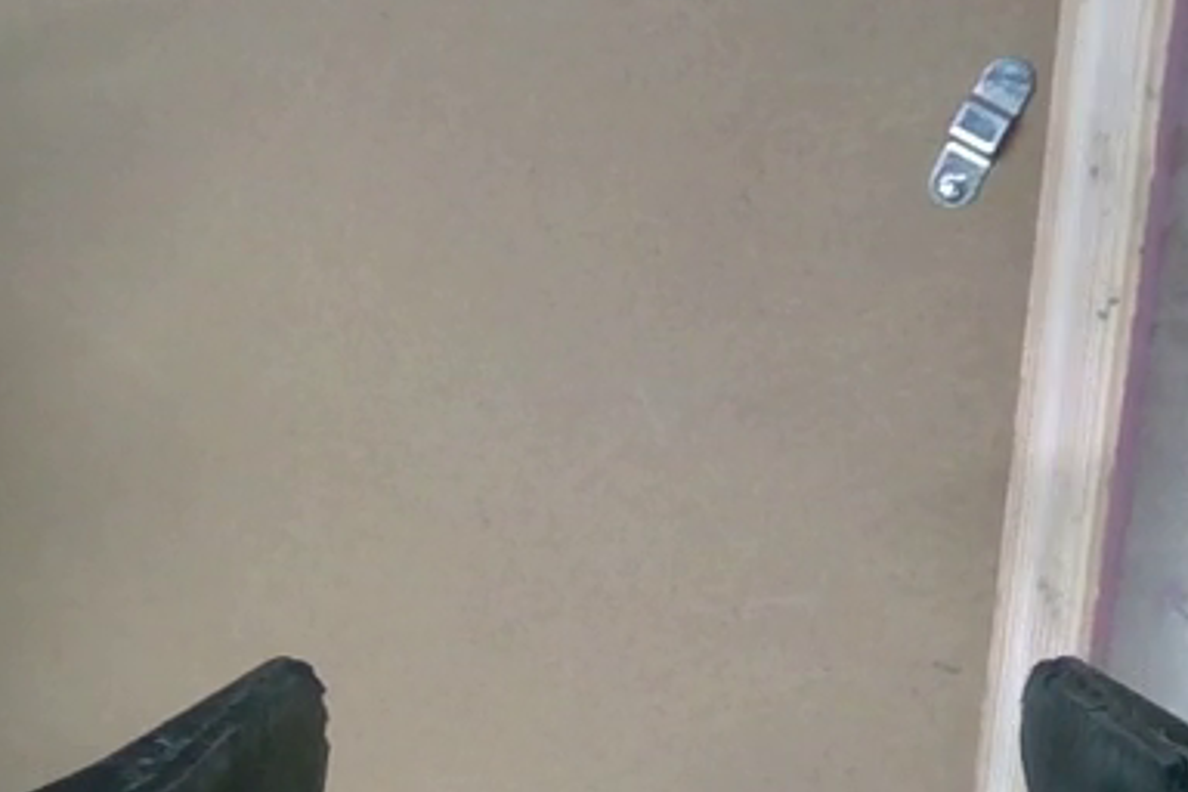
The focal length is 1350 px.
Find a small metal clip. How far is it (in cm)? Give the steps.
Location: (1003, 91)
Edge pixels: (938, 203), (1018, 60)
Apparent span = √((1018 - 938)² + (203 - 60)²) = 164 px
Real span ≈ 2.5 cm
Distance from the camera = focal length × real span / apparent span = 1350 × 2.5 / 164 = 20.6 cm
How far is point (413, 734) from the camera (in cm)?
29.1
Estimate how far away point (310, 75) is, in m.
0.270
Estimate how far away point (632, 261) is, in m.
0.246
